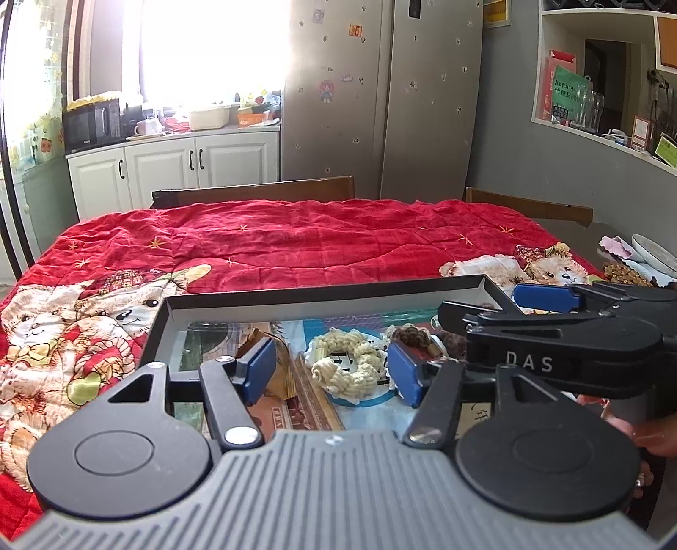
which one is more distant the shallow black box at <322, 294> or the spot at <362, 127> the spot at <362, 127>
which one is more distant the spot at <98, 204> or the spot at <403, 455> the spot at <98, 204>
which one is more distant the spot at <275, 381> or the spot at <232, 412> the spot at <275, 381>
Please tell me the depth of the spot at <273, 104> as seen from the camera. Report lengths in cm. 158.1 cm
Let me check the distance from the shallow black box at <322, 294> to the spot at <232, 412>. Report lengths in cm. 21.1 cm
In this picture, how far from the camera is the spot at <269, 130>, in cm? 151.1 cm
